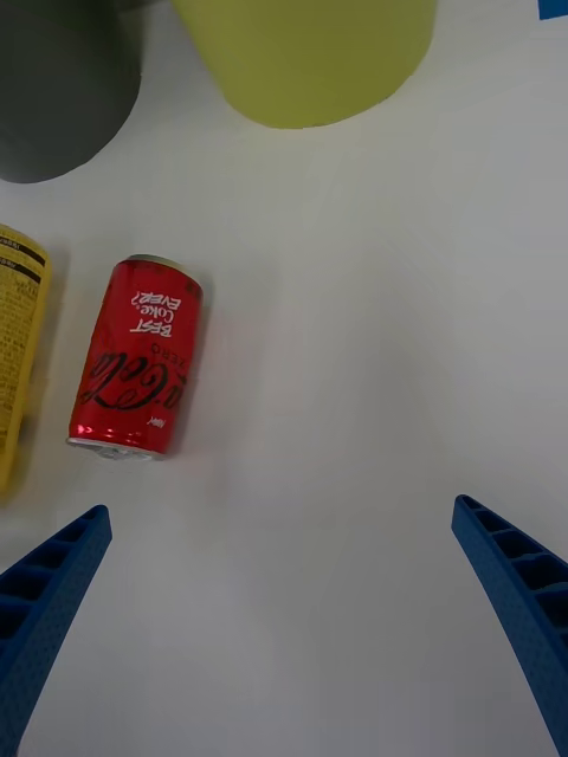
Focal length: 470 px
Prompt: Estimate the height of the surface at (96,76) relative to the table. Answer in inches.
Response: Approx. 1.5 inches

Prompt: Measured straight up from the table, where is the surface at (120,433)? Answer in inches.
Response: Approx. 1.9 inches

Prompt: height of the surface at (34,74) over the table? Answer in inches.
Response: Approx. 2.7 inches

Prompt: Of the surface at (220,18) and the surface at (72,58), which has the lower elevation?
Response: The surface at (72,58)

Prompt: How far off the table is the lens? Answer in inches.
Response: Approx. 9.5 inches

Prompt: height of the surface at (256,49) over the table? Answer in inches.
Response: Approx. 2.5 inches

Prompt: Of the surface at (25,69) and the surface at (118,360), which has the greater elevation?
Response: The surface at (25,69)

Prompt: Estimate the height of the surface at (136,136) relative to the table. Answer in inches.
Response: Approx. 0.0 inches

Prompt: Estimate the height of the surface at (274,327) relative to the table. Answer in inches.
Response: Approx. 0.0 inches

